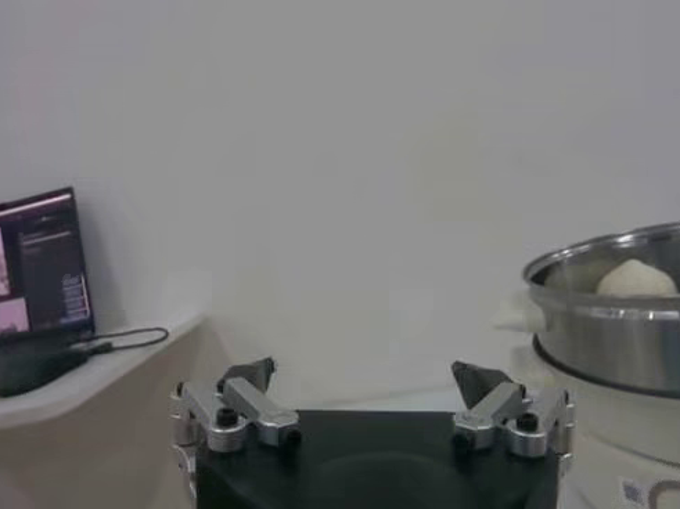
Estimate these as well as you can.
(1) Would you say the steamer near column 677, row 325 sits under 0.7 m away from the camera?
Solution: yes
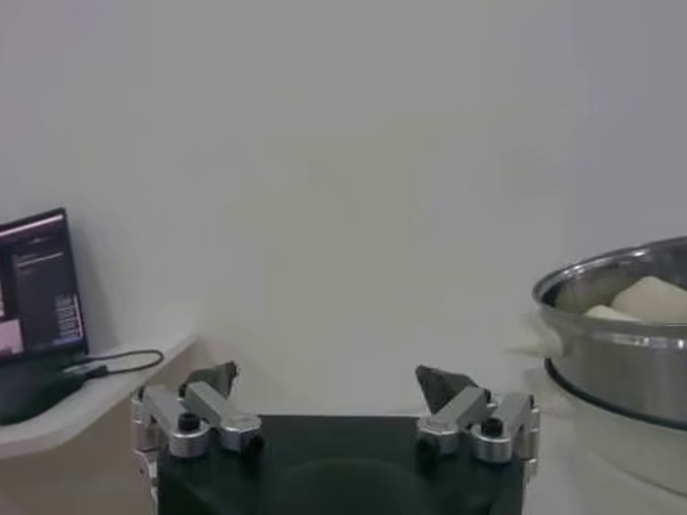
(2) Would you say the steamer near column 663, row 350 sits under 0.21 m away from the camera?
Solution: no
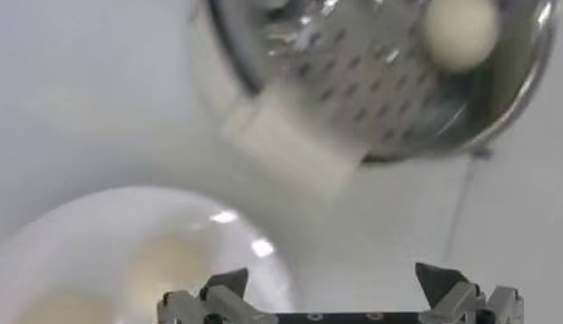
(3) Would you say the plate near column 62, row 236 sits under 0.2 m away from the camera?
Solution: no
